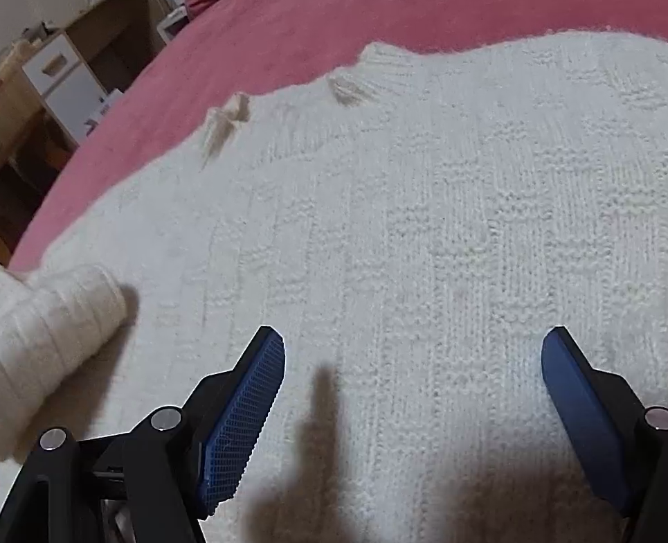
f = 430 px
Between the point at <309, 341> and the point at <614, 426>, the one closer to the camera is the point at <614, 426>.
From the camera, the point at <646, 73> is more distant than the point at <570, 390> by 1.7 inches.
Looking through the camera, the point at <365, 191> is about 7.0 inches away.
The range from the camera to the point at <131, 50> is 78.3 inches.
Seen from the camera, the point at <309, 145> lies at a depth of 8.4 inches.
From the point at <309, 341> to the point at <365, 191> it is 2.6 inches.
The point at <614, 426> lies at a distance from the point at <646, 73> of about 6.0 inches.
